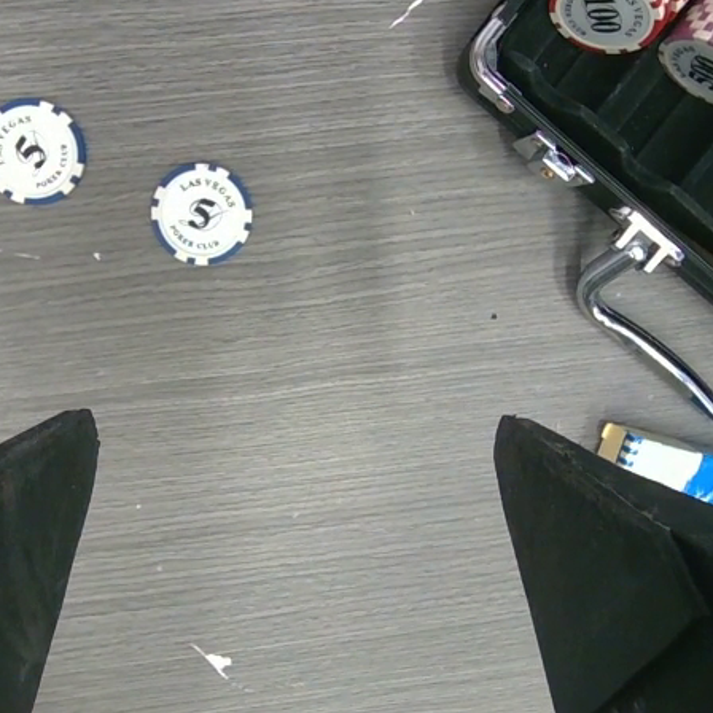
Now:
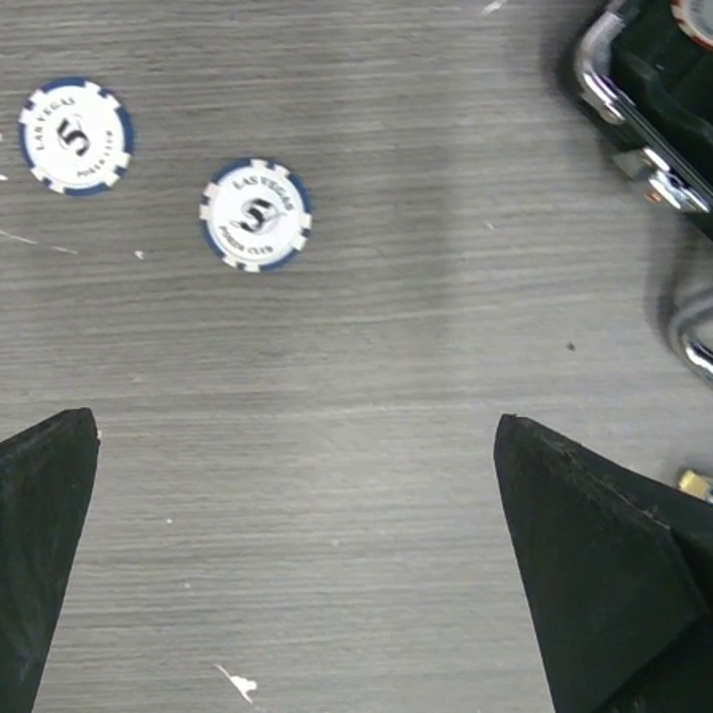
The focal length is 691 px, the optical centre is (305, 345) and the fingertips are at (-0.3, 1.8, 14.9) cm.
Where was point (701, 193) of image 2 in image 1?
[586, 168]
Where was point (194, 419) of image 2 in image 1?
[156, 406]
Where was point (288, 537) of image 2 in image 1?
[252, 513]
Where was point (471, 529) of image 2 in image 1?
[420, 491]
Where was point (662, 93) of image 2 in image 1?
[545, 83]
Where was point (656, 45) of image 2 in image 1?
[540, 46]
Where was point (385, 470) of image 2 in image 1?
[336, 442]
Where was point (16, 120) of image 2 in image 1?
out of view
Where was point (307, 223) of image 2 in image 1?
[249, 218]
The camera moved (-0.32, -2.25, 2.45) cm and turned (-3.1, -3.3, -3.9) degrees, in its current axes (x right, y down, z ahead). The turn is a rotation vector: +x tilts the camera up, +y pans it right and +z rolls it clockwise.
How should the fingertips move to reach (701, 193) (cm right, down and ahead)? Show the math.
In image 1: (586, 168)
Lens distortion: small
With the camera's turn undone = (586, 168) rotated by (3.1, 3.3, 3.9) degrees = (652, 144)
Parallax in x = 652 - 701 = -49 px
Pixels from centre = 652 - 305 = 347 px
Depth = (focal length × move right - pixels from centre × move ahead) / parallax = (691 × (-0.32) - 347 × 2.45) / (-49) = (-221.12 - 850.15) / (-49) = -1071.27 / (-49) = 21.9 cm
Right of the camera ≈ 12.7 cm
Down from the camera ≈ -4.9 cm
From the fingertips = (right, down, depth) - fingertips = (12.7, -4.9, 21.9) - (-0.3, 1.8, 14.9) = (13.0, -6.7, 7.0) cm
Would closing now pinch that exact spot? no
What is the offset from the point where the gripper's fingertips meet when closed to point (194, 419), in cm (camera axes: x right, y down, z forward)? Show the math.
In image 1: (156, 406)
Lens distortion: small
With the camera's turn undone = (156, 406) rotated by (3.1, 3.3, 3.9) degrees = (195, 359)
Parallax in y = 359 - 419 = -60 px
Pixels from centre = 359 - 345 = 14 px
Depth = (focal length × move down - pixels from centre × move ahead) / parallax = (691 × (-2.25) - 14 × 2.45) / (-60) = (-1554.75 - 34.3) / (-60) = -1589.05 / (-60) = 26.5 cm
Right of the camera = (x - centre x) × depth / focal length = (194 - 305) × 26.5 / 691 = -4.3 cm
Down from the camera = (y - centre y) × depth / focal length = (419 - 345) × 26.5 / 691 = 2.8 cm
From the fingertips = (right, down, depth) - fingertips = (-4.3, 2.8, 26.5) - (-0.3, 1.8, 14.9) = (-4.0, 1.0, 11.6) cm
Would closing now pinch that exact spot? no
